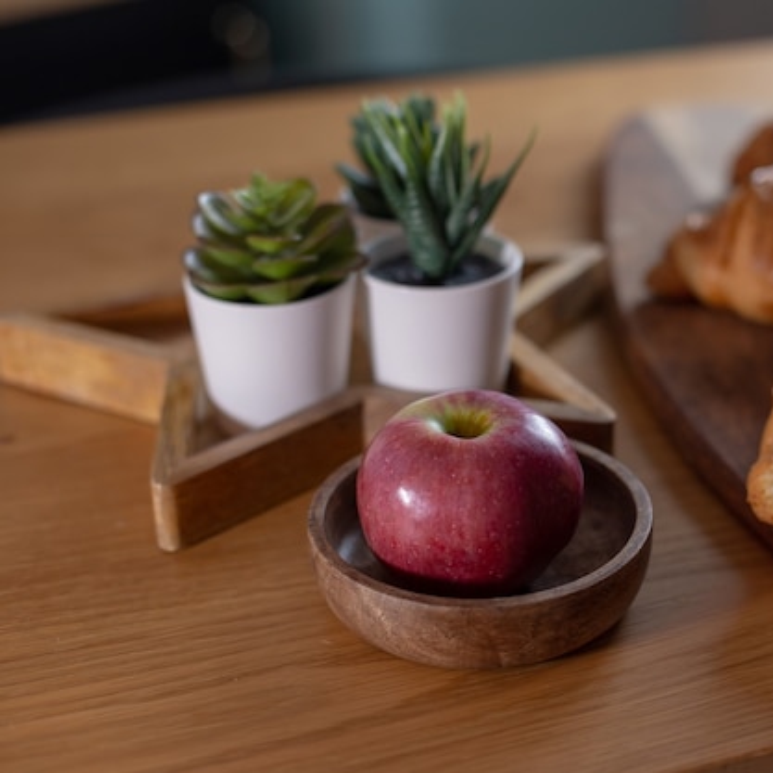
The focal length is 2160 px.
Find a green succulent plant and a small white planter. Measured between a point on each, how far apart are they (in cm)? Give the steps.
Green succulent plant: pixel (434, 178), depth ≈ 84.5 cm
Small white planter: pixel (273, 353), depth ≈ 83.5 cm
Difference in the image plane ≈ 9.2 cm
Depth difference = 84.5 - 83.5 = 1.0 cm
Straight-line distance = √(difference in the image plane² + depth difference²) = √(9.2² + 1.0²) = 9.3 cm
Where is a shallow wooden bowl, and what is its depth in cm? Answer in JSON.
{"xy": [494, 620], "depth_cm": 71.1}
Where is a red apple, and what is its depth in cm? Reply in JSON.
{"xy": [469, 494], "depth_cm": 72.5}
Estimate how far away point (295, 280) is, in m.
0.82
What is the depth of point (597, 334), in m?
0.98
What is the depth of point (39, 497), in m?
0.83
